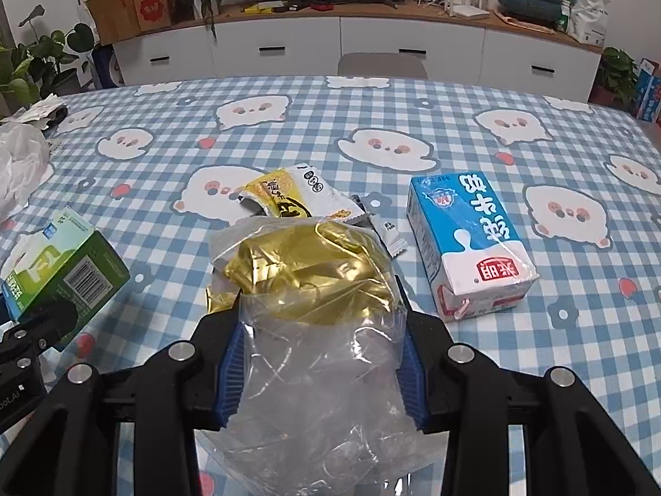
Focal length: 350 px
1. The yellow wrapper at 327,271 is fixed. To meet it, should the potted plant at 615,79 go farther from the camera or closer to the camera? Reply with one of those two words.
closer
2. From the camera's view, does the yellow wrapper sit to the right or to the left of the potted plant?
left
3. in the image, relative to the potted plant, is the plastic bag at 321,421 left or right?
left
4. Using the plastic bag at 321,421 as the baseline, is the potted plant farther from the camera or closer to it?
farther
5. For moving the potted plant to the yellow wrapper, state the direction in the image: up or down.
down
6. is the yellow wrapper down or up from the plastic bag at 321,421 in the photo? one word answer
up
